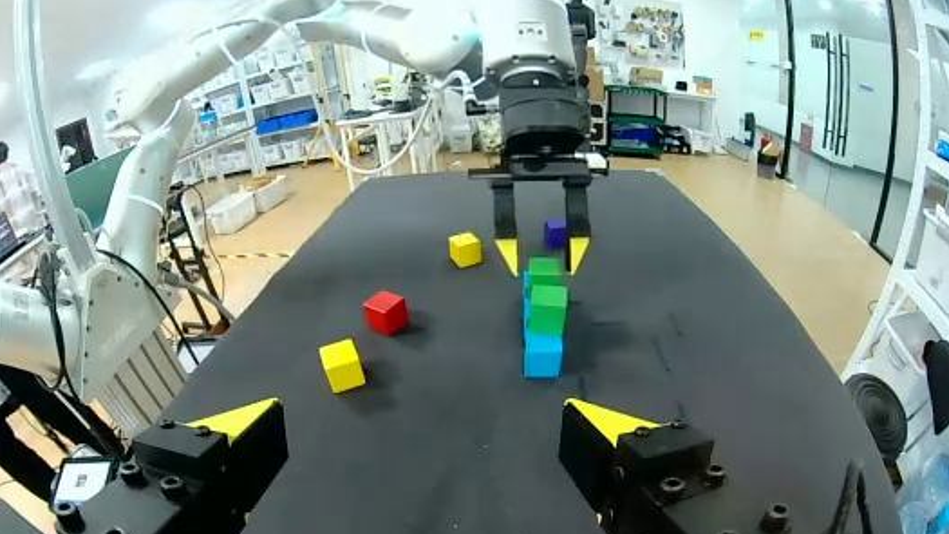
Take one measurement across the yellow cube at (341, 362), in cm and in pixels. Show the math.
True size: about 4.2 cm
Edge pixels: (334, 342), (350, 388)
Size in pixels = sqrt((350 - 334)^2 + (388 - 342)^2) = 49 px
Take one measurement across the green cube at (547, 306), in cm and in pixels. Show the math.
True size: about 4.1 cm
Edge pixels: (545, 334), (549, 286)
Size in pixels = sqrt((549 - 545)^2 + (334 - 286)^2) = 48 px
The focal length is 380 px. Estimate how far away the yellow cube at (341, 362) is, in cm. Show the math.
Depth = focal length * true size / size in pixels = 380 * 4.2 / 49 = 32.6 cm
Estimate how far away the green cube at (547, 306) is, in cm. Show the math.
Depth = focal length * true size / size in pixels = 380 * 4.1 / 48 = 32.5 cm
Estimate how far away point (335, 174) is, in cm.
381.5
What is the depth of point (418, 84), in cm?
223.0
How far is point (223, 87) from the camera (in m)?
4.13
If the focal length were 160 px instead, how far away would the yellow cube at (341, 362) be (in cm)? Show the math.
Depth = focal length * true size / size in pixels = 160 * 4.2 / 49 = 13.7 cm
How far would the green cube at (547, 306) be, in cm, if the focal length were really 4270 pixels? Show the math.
Depth = focal length * true size / size in pixels = 4270 * 4.1 / 48 = 364.7 cm
